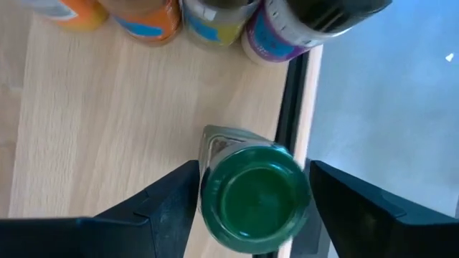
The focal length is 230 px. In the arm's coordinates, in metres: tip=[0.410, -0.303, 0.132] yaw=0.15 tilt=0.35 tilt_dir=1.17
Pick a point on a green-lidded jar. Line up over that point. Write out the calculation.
Green-lidded jar: pixel (252, 198)
Going straight down, the gripper lands at: (255, 169)
Offset right in the picture ~ -0.007 m
Offset up in the picture ~ -0.006 m
Picture right, in the arm's axes = (cos(yaw), sin(yaw)) = (cos(0.15), sin(0.15)) = (0.989, 0.149)
Picture up, in the arm's axes = (-sin(yaw), cos(yaw)) = (-0.149, 0.989)
Move = offset right * picture right + offset up * picture up = -0.007 * (0.989, 0.149) + (-0.006) * (-0.149, 0.989) = (-0.006, -0.007) m
Target = tip + move = (0.410, -0.303) + (-0.006, -0.007) = (0.404, -0.310) m
Length of the move = sqrt((-0.006)**2 + (-0.007)**2) = 0.009 m
Already lined up (within 0.02 m)? 0.009 < 0.02, so yes
